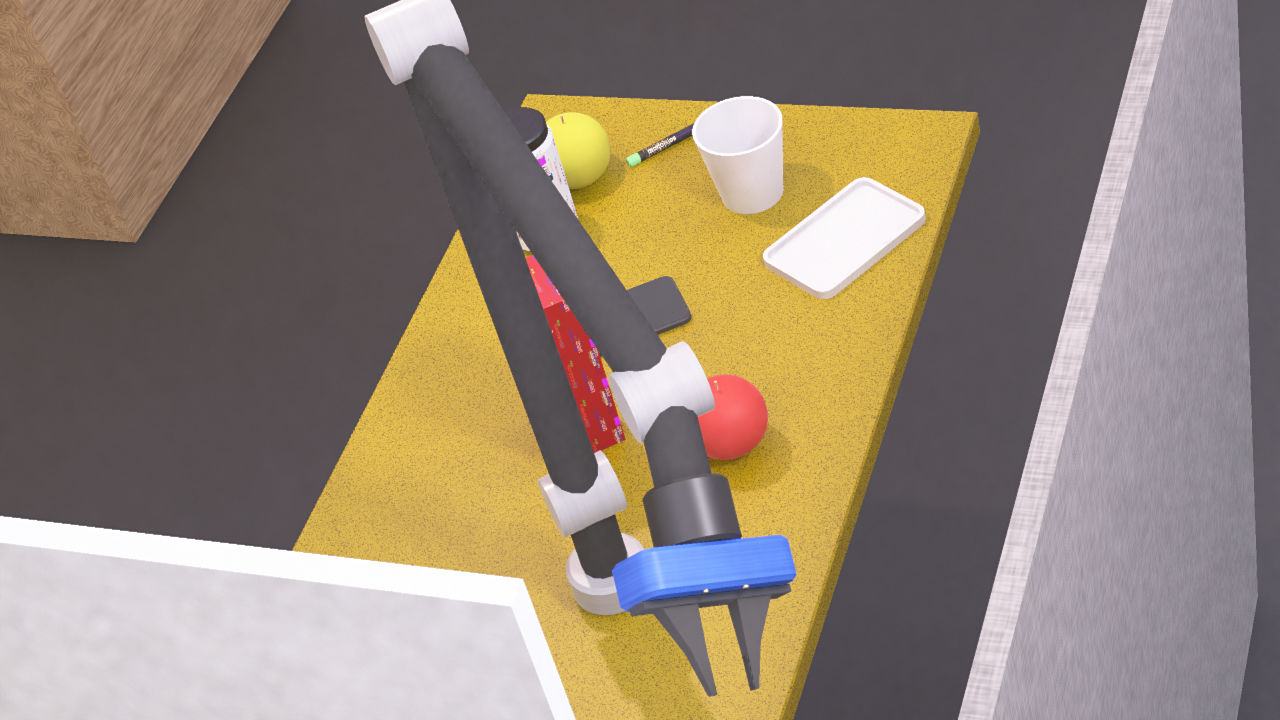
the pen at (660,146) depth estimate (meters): 2.44
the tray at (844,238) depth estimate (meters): 2.29
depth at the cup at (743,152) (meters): 2.28
